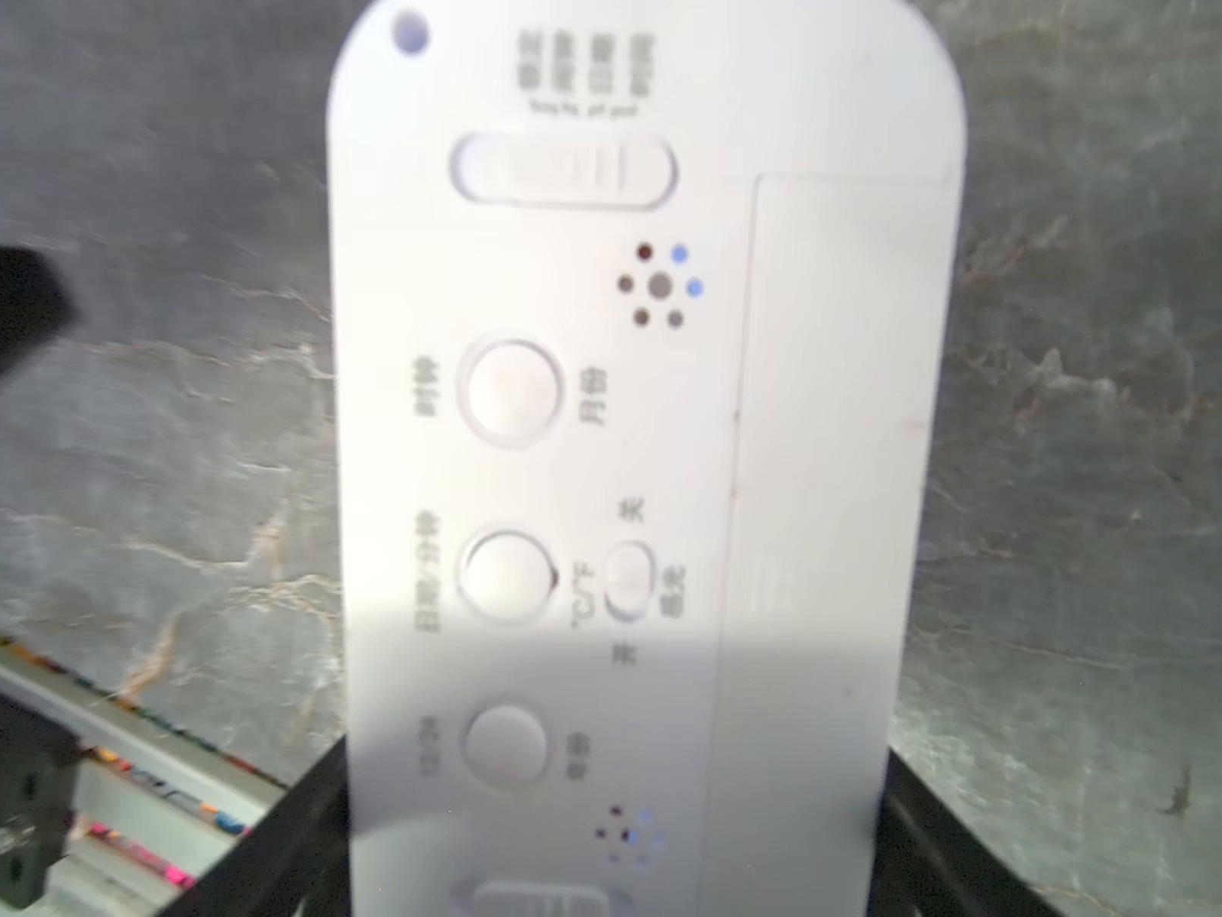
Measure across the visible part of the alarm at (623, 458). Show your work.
True span ≈ 7.5 cm
Endpoints: (338, 458), (928, 458)
Apparent span = 928 - 338 = 590 px
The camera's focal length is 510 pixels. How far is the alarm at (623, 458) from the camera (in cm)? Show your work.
Depth = focal length · true span / apparent span = 510 · 7.5 / 590 = 6.5 cm
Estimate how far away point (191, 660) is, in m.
0.197
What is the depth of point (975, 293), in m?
0.137
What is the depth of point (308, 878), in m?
0.073
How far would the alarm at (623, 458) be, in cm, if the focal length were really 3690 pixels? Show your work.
Depth = focal length · true span / apparent span = 3690 · 7.5 / 590 = 46.9 cm
